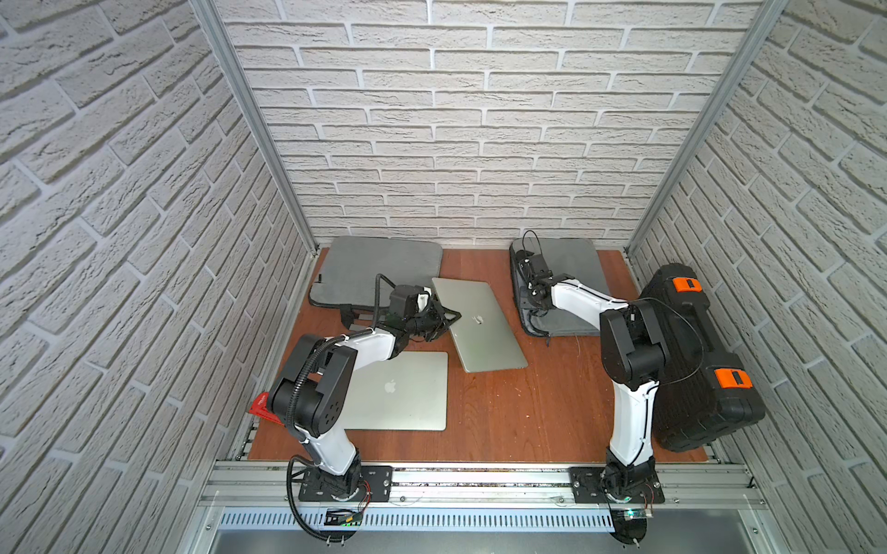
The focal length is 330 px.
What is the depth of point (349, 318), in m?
1.018
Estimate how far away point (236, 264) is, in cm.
83.4
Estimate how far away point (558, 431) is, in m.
0.840
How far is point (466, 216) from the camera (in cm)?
117.5
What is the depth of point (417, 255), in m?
1.183
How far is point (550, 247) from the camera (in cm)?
121.9
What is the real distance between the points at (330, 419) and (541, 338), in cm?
66.4
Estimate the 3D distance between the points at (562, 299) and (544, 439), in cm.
36.3
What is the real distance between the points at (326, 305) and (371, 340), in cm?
48.5
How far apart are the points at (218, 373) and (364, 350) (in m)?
0.439
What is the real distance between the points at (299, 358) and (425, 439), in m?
0.450
